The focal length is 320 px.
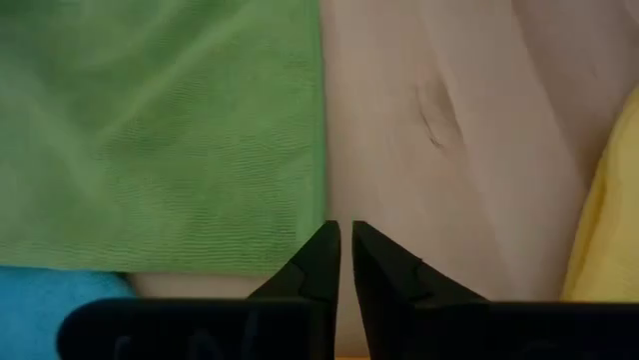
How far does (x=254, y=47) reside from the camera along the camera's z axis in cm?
18.1

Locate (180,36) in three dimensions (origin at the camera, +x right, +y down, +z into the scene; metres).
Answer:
(-0.084, -0.087, 0.191)

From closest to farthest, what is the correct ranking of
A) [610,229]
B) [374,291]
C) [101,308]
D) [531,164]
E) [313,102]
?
[101,308], [374,291], [610,229], [531,164], [313,102]

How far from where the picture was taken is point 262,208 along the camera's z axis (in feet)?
0.50

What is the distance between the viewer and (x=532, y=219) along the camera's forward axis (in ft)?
0.44

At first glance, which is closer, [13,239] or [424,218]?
[424,218]

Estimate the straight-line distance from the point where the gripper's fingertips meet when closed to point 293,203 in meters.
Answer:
0.05

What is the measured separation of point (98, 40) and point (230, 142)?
0.12 m

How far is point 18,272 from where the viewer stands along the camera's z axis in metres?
0.16

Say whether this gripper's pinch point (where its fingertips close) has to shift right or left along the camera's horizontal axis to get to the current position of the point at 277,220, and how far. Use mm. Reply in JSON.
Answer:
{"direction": "left", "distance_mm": 31}

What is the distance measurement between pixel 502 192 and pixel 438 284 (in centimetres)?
9.6

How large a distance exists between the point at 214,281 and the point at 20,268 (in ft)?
0.35

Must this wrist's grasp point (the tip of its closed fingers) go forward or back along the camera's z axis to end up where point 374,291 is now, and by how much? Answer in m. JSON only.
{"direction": "back", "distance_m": 0.030}

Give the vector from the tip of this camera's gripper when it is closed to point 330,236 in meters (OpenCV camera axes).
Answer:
(-0.008, -0.004, -0.019)

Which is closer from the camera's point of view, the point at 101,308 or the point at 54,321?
the point at 101,308

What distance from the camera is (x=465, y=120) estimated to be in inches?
6.09

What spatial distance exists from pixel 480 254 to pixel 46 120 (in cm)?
24.7

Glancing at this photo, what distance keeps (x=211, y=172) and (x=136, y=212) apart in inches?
1.71

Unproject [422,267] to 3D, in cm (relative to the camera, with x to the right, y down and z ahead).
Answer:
(2.3, 1.9, 7.2)

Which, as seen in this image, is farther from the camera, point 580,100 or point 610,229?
point 580,100

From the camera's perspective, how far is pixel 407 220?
0.14 metres

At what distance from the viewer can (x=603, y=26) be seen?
15.8 centimetres

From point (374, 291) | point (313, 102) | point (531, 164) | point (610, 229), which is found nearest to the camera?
point (374, 291)

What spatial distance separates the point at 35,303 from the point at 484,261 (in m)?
0.21

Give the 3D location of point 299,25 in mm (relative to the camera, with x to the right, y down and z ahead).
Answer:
(-13, -90, 184)

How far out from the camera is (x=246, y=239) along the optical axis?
0.491 feet

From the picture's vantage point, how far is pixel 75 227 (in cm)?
16.7
